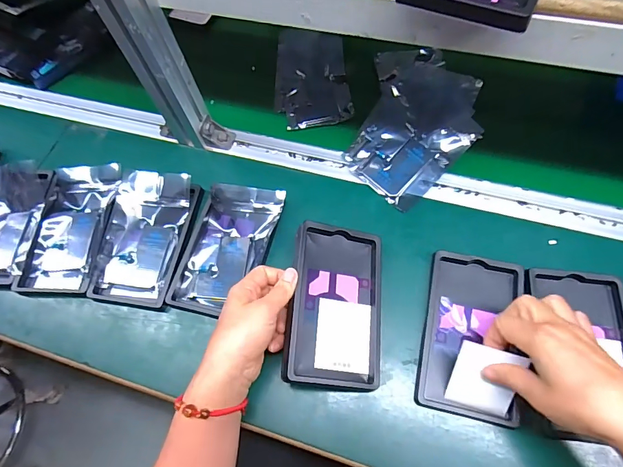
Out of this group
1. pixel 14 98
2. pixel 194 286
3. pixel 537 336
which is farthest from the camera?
pixel 14 98

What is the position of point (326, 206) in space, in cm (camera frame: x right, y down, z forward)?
(1.9, -3.4, 48.0)

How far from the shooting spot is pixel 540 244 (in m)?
0.43

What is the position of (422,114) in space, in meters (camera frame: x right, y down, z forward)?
(0.141, -0.151, 0.489)

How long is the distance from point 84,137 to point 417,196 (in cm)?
46.8

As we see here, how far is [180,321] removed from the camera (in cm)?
43.1

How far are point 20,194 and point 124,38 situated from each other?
0.867 ft

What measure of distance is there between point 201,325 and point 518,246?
36.9cm

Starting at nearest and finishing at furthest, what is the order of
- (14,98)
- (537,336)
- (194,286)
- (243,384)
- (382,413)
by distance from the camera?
(537,336), (243,384), (382,413), (194,286), (14,98)

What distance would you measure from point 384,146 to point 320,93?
0.14 metres

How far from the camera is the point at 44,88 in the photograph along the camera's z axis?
605mm

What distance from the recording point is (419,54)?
0.55 meters

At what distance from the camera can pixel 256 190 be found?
17.78 inches

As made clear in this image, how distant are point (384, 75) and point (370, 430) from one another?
0.45m

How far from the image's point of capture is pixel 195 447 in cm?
31.3

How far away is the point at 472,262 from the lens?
1.373 ft

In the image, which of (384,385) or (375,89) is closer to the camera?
(384,385)

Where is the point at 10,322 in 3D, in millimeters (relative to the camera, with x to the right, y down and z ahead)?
(-341, 101, 438)

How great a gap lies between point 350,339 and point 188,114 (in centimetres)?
32.8

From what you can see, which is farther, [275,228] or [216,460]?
[275,228]

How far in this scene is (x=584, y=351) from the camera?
0.938ft

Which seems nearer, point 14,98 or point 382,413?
point 382,413

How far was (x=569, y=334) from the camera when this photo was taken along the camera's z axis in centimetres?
29.7
